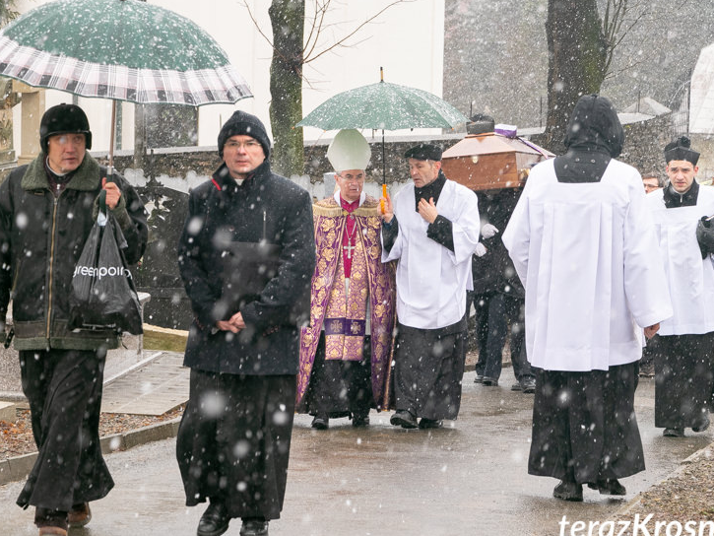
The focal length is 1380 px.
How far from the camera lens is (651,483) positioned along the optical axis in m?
7.99

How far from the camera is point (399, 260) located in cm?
1013

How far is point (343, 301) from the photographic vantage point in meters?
9.95

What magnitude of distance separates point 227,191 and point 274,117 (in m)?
9.24

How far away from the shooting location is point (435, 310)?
9867mm

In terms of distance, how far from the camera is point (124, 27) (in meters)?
6.39

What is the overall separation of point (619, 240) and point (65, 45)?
3.17 metres

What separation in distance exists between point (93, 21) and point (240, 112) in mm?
820

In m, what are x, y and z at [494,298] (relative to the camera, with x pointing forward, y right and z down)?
(12.76, 1.28, 0.28)

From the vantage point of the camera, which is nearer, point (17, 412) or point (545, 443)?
point (545, 443)

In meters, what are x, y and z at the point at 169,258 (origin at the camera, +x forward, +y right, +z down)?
(17.61, -2.39, -0.12)

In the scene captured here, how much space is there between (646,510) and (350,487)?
5.65 feet

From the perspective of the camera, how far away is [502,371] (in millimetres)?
13960

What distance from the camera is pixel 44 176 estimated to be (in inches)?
248

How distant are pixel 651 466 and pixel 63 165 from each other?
14.0 feet

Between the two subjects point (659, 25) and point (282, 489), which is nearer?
point (282, 489)

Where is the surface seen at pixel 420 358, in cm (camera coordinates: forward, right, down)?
(985, 45, 64)

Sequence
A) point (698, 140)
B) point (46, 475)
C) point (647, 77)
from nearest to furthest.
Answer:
point (46, 475) < point (698, 140) < point (647, 77)

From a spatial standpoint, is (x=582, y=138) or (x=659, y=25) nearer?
(x=582, y=138)

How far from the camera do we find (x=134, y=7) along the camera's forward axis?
6.57 metres

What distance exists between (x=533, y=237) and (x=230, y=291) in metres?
2.15

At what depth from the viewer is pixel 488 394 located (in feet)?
39.4

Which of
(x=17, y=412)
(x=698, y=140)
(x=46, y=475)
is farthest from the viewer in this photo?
(x=698, y=140)
